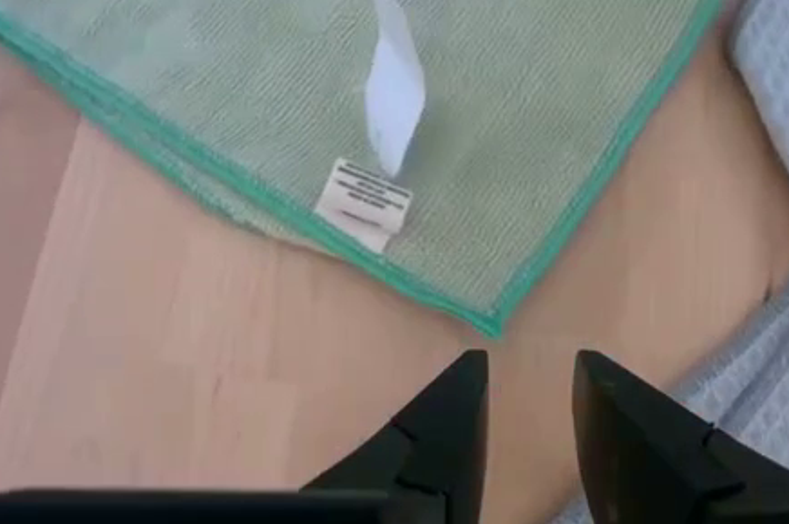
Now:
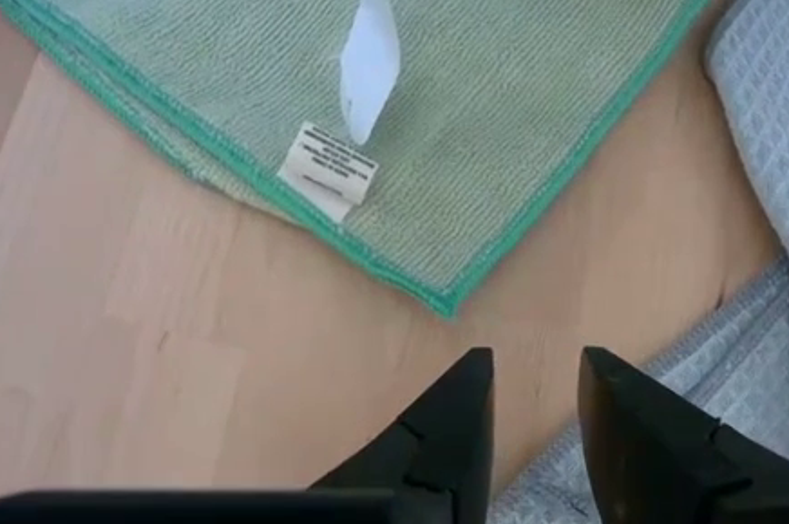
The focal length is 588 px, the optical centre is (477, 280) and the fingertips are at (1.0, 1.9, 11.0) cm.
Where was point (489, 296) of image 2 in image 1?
[533, 313]
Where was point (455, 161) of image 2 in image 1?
[486, 181]
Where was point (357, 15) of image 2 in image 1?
[377, 46]
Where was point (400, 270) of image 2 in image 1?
[444, 294]
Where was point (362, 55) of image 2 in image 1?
[387, 84]
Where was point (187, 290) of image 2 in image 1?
[239, 331]
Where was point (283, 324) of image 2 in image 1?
[334, 357]
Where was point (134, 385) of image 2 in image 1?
[196, 428]
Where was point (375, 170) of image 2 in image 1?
[410, 199]
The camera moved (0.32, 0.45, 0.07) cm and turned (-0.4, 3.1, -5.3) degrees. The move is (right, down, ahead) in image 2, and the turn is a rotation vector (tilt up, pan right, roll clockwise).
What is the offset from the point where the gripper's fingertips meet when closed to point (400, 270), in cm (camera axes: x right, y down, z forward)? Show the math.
Same point in image 1: (444, 294)
Lens distortion: small
Without the rotation = (444, 294) rotated by (0.4, -3.1, 5.3) degrees = (411, 285)
Shift in y = 285 - 270 = 15 px
Pixels from centre = 285 - 280 = 5 px
Depth = (focal length · move down - pixels from centre · move ahead) / shift = (588 · 0.45 - 5 · 0.07) / 15 = (264.6 - 0.35) / 15 = 264.25 / 15 = 17.6 cm
Right of the camera = (x - centre x) · depth / focal length = (400 - 477) · 17.6 / 588 = -2.3 cm
Down from the camera = (y - centre y) · depth / focal length = (270 - 280) · 17.6 / 588 = -0.3 cm
From the fingertips = (right, down, depth) - fingertips = (-2.3, -0.3, 17.6) - (1.0, 1.9, 11.0) = (-3.3, -2.2, 6.6) cm
Would the fingertips close on that exact spot? no
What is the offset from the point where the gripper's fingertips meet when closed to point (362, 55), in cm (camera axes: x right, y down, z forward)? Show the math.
Same point in image 1: (387, 84)
Lens distortion: small, but there's too little parallax to triangulate reliably
Depth by eye ≈ 18.4 cm
Right of the camera = (x - centre x) · depth / focal length = (362 - 477) · 18.4 / 588 = -3.6 cm
Down from the camera = (y - centre y) · depth / focal length = (55 - 280) · 18.4 / 588 = -7.0 cm
From the fingertips = (right, down, depth) - fingertips = (-3.6, -7.0, 18.4) - (1.0, 1.9, 11.0) = (-4.6, -8.9, 7.4) cm
Would the fingertips close on that exact spot? no
